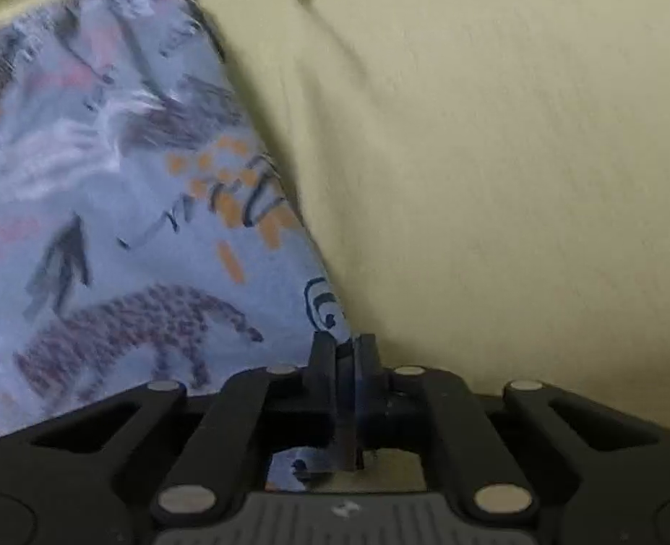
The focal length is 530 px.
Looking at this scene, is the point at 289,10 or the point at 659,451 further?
the point at 289,10

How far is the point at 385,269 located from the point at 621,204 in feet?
0.411

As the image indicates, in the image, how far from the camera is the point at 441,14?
13.68 inches

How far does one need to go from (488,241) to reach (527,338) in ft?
0.173

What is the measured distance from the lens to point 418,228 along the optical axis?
0.868 feet

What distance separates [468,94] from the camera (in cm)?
30.4

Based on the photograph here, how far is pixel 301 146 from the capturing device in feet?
1.007

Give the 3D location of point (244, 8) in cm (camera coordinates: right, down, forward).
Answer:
(-7.3, -20.8, 39.1)

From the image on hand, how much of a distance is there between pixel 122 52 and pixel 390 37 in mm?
182

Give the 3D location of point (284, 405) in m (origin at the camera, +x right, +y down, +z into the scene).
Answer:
(-0.009, 0.024, 0.097)

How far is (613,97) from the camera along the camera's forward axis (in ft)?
0.923

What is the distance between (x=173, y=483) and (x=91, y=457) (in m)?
0.012

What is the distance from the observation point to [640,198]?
0.808 ft

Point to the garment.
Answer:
(53, 215)

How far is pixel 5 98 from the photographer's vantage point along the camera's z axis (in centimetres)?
32.9

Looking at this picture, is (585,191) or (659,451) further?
(585,191)

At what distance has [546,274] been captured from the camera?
0.238 m
